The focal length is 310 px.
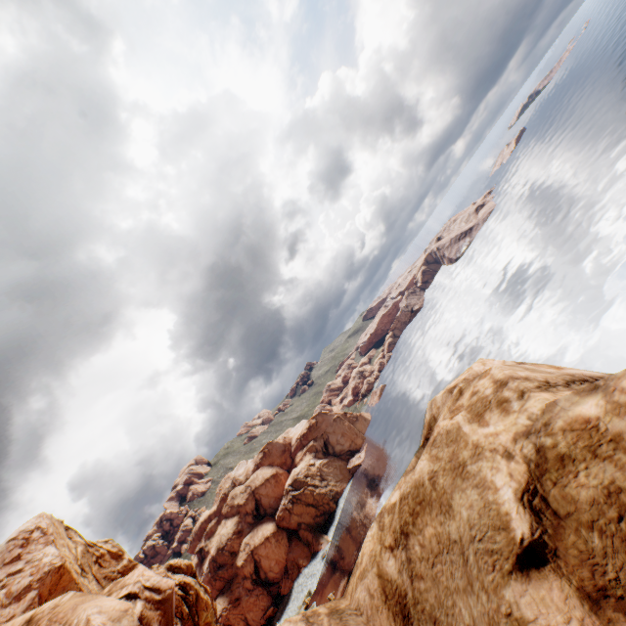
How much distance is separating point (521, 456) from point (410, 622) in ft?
7.20

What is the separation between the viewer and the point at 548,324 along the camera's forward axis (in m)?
53.7

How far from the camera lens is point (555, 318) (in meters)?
52.9

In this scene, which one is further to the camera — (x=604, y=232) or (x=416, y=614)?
(x=604, y=232)

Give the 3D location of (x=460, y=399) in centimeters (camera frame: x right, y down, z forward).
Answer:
(188, 111, 400)

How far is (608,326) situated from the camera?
41500 mm

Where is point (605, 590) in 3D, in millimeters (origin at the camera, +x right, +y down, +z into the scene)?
(1554, 1471, 1660)

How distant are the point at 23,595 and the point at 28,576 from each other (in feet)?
4.48

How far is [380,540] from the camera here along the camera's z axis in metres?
4.12

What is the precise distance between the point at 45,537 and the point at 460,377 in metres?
42.3

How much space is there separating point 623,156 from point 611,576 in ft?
309

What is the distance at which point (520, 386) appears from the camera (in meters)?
2.93

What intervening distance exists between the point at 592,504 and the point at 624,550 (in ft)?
0.74

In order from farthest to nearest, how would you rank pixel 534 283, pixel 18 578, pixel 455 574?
pixel 534 283 > pixel 18 578 > pixel 455 574

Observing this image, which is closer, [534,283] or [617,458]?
[617,458]

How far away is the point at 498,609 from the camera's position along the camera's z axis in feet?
6.66

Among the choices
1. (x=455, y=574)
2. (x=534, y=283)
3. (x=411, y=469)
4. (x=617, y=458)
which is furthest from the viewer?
(x=534, y=283)

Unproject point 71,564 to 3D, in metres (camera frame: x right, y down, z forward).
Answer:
(-22.93, 23.95, 29.77)

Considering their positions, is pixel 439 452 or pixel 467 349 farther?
pixel 467 349

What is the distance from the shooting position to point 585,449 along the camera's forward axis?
201 centimetres

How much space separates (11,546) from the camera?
1118 inches

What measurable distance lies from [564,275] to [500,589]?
238 feet

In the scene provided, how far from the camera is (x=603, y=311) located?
43.8m
